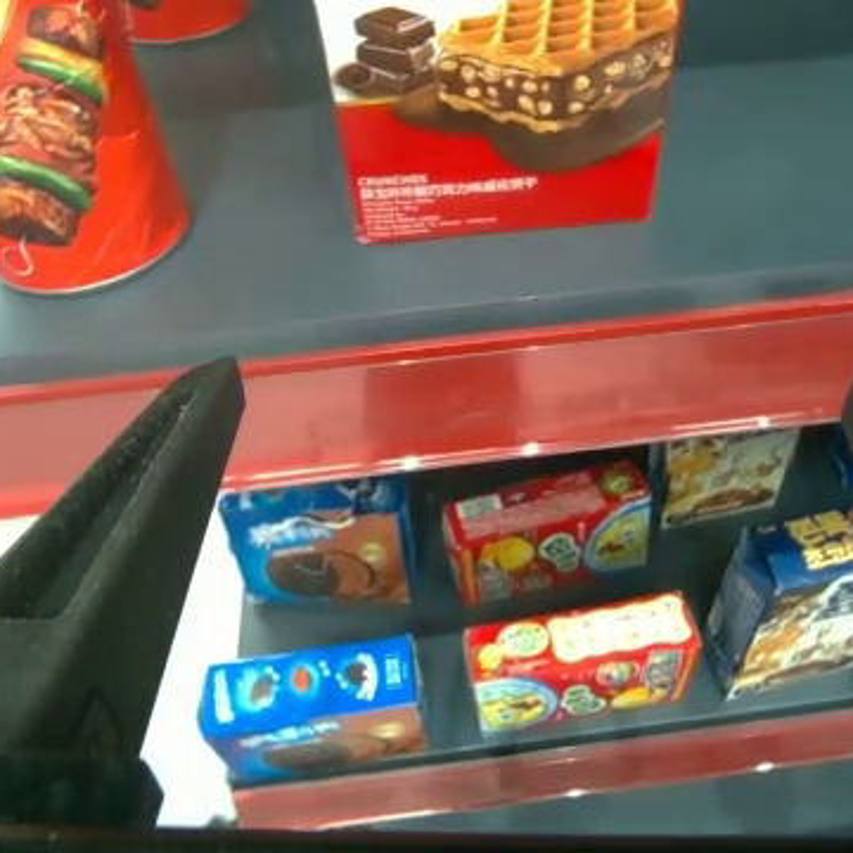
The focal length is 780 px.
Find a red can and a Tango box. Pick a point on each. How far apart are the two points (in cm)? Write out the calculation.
Red can: at (3, 81), depth ≈ 20.3 cm
Tango box: at (498, 93), depth ≈ 21.8 cm
Difference across the image ≈ 13.2 cm
Depth difference = 21.8 − 20.3 = 1.5 cm
Total distance = √(difference across the image² + depth difference²) = √(13.2² + 1.5²) = 13.3 cm
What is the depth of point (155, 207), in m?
0.25
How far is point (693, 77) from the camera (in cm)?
31.7
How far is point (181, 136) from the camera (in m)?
0.31
